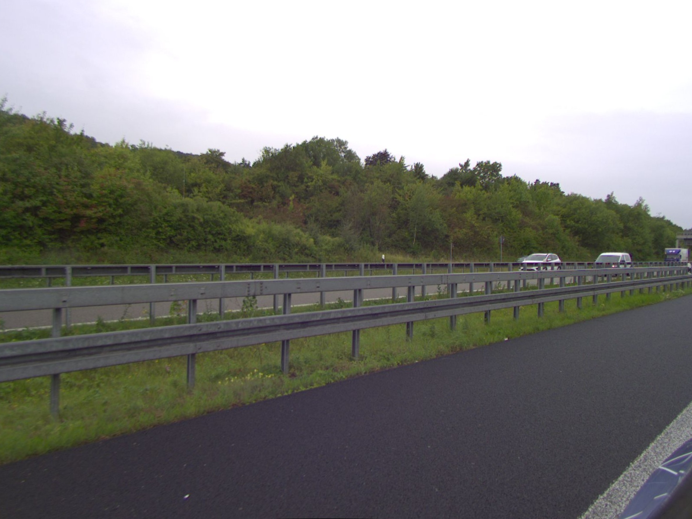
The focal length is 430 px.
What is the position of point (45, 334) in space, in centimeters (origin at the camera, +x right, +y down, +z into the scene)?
(-461, 110, 640)

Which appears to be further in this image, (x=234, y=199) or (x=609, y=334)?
(x=234, y=199)

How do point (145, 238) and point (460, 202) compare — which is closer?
point (145, 238)

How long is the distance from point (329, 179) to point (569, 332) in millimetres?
55896

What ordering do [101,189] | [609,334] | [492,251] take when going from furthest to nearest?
[492,251]
[101,189]
[609,334]

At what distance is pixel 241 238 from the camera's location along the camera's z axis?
2429 cm

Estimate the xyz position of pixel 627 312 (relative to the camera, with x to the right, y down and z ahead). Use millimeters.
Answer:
(7635, 1371, 12030)

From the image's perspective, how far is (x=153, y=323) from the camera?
7503mm

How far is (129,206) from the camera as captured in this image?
1991cm

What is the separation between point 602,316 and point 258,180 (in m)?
50.3

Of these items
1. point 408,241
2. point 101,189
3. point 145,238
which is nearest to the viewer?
point 101,189

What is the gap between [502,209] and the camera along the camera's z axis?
67.1 meters

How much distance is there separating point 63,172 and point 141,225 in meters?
3.96

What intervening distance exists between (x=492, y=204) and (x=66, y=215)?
212 feet

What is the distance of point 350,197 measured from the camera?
54.0 m

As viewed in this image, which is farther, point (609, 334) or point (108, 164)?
point (108, 164)

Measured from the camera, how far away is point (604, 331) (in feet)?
29.2

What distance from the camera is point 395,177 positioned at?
216ft

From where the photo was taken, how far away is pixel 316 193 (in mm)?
59187

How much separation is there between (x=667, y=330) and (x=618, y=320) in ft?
4.57

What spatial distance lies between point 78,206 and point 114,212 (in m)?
1.49

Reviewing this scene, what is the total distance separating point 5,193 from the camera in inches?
655

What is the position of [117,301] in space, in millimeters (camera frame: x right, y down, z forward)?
(-2250, 401, 4143)
